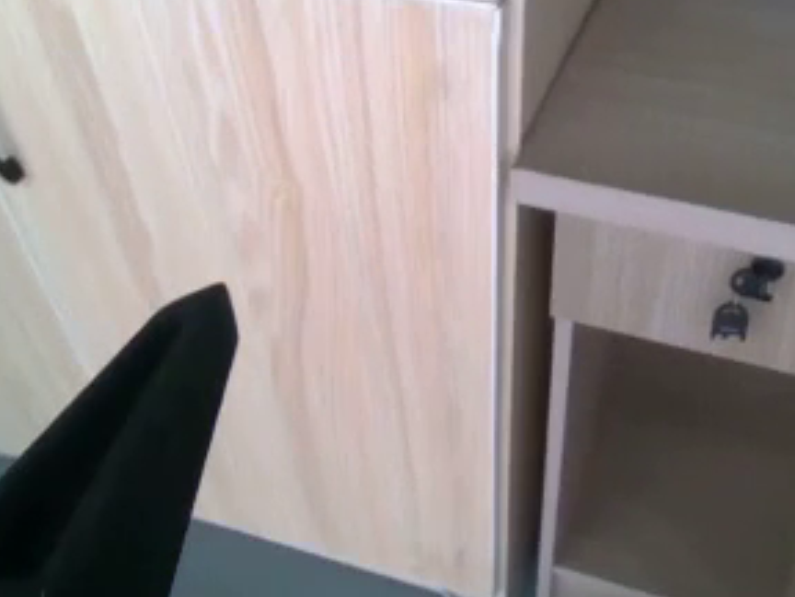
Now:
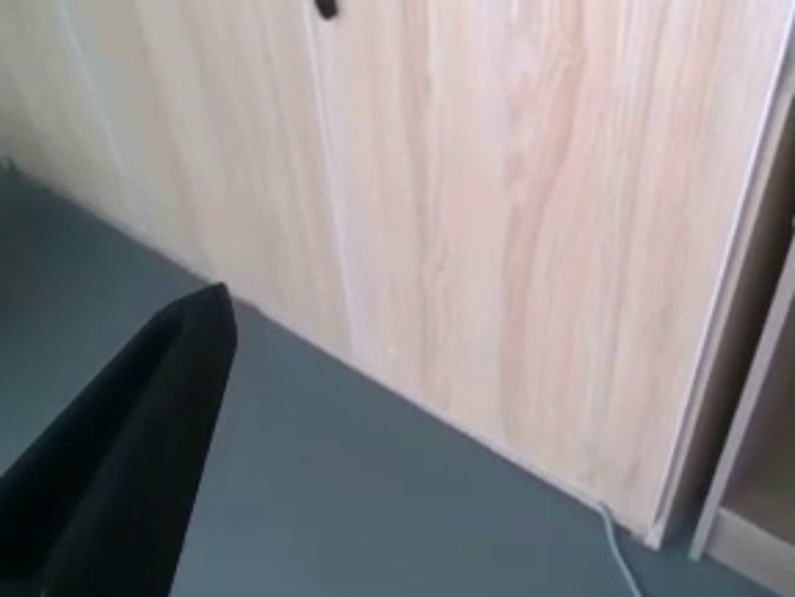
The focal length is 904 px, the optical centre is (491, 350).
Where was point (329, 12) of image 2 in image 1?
[14, 175]
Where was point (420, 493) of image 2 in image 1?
out of view
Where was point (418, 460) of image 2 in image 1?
[242, 585]
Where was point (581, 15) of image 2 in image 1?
[284, 152]
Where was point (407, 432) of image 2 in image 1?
[225, 558]
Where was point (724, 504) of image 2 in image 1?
[557, 564]
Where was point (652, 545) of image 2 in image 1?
out of view
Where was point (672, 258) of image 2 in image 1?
[442, 363]
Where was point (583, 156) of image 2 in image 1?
[327, 282]
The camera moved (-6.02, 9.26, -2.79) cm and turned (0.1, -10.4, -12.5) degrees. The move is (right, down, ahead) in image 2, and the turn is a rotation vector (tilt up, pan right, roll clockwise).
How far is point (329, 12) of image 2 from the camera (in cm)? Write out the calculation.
Same point in image 1: (14, 175)
Lens distortion: small
Without the rotation = (14, 175) rotated by (-0.1, 10.4, 12.5) degrees = (250, 114)
Parallax in y = 114 - 12 = 102 px
Pixels from centre = 114 - 350 = -236 px
Depth = (focal length * move down - pixels from centre * move ahead) / parallax = (904 * 9.26 - (-236) * (-2.79)) / 102 = (8371.04 - 658.44) / 102 = 7712.6 / 102 = 75.6 cm
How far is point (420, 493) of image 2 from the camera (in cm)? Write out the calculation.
Same point in image 1: out of view, so can't triangulate
Depth by eye: about 110.6 cm
